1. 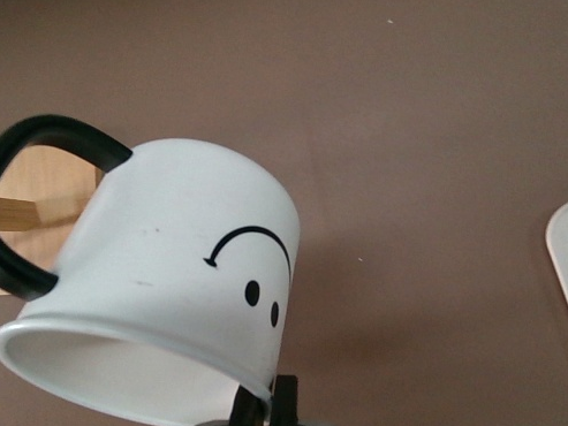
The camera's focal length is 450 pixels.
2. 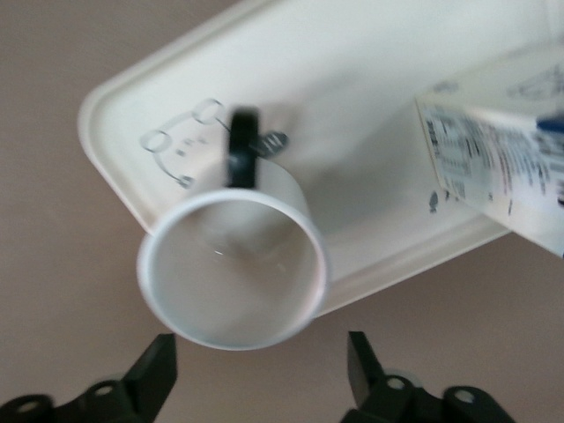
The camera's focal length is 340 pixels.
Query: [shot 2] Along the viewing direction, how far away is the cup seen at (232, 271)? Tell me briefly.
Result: It's about 24 centimeters away.
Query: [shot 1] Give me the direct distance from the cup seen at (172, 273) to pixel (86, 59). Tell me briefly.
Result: It comes to 43 centimeters.
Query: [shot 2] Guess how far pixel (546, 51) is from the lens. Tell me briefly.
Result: It's roughly 20 centimeters from the lens.
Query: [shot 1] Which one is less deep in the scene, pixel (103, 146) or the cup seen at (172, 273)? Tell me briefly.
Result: The cup seen at (172, 273) is nearer the lens.
